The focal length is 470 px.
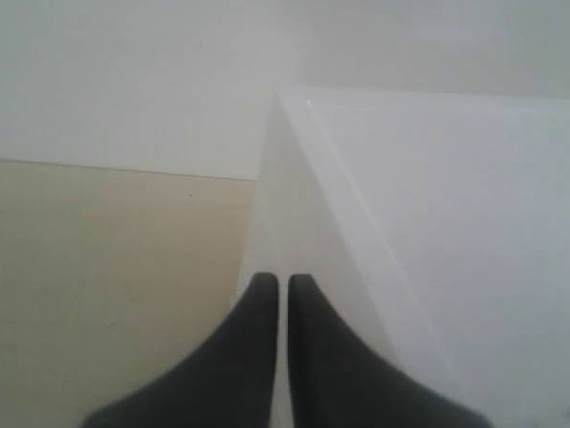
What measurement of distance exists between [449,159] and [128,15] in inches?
14.49

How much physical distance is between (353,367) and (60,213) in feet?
1.743

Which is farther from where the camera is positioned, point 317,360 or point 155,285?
point 155,285

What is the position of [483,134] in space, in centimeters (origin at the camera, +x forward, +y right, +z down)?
(34.1, 14.5, -5.8)

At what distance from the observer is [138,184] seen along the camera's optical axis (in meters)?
0.599

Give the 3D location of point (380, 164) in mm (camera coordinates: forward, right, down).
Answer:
(298, 61, -32)

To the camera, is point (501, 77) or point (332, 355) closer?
point (332, 355)

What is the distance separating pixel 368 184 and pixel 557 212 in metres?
0.120

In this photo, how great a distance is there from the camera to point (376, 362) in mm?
76

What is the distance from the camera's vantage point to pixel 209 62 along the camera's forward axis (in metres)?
0.528

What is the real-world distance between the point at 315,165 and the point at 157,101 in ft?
1.123

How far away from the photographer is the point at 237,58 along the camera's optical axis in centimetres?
52.5

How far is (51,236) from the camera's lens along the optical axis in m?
0.506

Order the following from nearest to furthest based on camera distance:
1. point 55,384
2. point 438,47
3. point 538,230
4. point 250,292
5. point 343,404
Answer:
point 343,404, point 250,292, point 538,230, point 55,384, point 438,47

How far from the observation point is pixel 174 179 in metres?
0.619

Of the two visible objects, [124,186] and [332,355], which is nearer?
[332,355]

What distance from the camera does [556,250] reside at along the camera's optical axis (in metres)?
0.267

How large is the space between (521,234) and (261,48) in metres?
0.351

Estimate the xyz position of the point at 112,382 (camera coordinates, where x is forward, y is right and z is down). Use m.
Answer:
(0.393, -0.141, 0.138)

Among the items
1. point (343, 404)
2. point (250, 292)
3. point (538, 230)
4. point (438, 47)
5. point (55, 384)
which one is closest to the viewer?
point (343, 404)

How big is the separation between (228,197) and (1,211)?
10.00 inches

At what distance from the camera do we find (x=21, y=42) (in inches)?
19.62

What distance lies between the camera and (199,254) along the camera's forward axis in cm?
52.2
